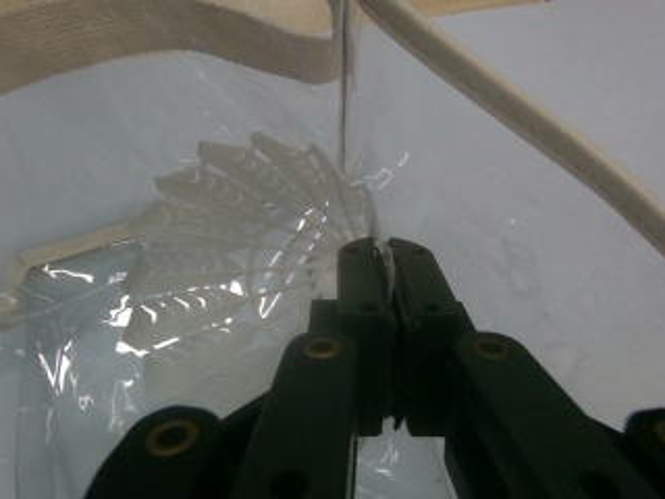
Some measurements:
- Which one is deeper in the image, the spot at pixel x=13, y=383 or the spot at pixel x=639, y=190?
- the spot at pixel x=13, y=383
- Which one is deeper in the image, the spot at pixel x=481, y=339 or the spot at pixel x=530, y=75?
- the spot at pixel x=530, y=75
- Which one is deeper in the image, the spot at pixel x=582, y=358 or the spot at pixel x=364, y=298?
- the spot at pixel x=582, y=358
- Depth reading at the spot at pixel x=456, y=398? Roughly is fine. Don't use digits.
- seventy-three millimetres
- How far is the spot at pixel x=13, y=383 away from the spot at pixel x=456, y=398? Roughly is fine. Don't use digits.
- two hundred seventy-one millimetres
